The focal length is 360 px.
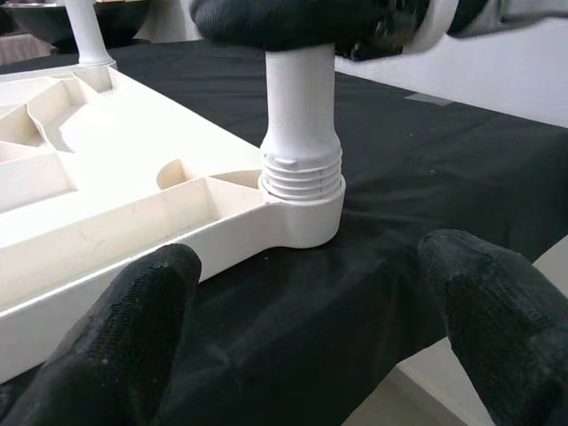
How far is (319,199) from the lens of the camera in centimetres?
20.7

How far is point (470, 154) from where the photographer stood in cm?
33.4

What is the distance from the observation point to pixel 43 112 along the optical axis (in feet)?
1.225

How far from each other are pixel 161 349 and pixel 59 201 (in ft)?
0.843

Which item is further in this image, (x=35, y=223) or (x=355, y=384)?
(x=35, y=223)

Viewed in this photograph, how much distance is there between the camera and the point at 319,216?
21.0 centimetres

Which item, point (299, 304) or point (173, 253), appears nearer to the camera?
point (173, 253)

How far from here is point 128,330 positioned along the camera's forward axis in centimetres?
6.6

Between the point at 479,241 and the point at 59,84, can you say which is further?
the point at 59,84

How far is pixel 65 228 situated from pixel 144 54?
71.4cm

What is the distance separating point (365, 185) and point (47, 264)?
221 millimetres

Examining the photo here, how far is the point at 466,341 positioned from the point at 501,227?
24.3cm

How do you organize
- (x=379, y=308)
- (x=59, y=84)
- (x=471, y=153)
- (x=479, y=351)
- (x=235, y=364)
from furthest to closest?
(x=59, y=84), (x=471, y=153), (x=379, y=308), (x=235, y=364), (x=479, y=351)

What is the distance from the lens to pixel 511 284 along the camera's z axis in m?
0.068

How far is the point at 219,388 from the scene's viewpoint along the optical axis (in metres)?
0.161

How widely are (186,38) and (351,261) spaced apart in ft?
2.956

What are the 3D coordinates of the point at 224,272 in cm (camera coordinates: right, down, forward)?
(-3.6, 3.3, 21.4)

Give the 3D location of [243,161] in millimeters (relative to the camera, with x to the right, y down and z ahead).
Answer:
(-29, -39, 253)

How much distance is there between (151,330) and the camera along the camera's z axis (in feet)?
0.230

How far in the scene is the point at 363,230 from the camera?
0.242 meters

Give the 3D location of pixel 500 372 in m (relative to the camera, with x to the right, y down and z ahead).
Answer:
(0.041, 0.029, 0.068)

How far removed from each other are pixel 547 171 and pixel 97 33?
22.34 inches

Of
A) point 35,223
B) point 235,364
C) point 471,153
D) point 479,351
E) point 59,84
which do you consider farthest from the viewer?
point 59,84
